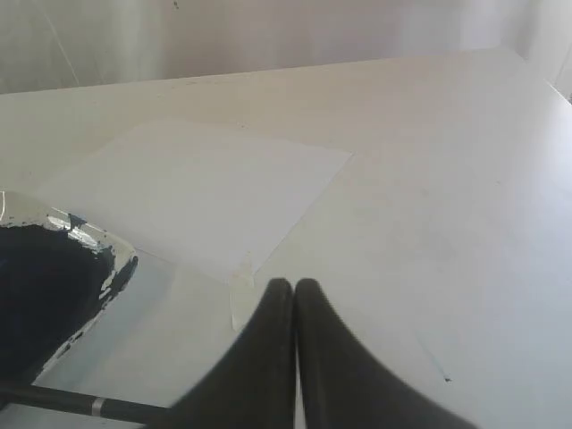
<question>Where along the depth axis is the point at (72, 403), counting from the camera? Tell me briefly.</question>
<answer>The depth is 26.1 centimetres.</answer>
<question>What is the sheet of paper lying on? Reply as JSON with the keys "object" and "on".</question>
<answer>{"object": "sheet of paper", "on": "table"}</answer>
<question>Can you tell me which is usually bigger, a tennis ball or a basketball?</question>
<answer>A basketball</answer>
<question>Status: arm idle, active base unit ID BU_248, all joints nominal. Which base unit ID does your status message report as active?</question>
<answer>The active base unit ID is BU_248.</answer>
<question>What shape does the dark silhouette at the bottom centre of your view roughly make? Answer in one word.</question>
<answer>Triangle</answer>
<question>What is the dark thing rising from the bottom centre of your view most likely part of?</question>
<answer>My own gripper</answer>
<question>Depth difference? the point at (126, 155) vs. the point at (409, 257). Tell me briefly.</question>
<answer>Just about 19.6 centimetres.</answer>
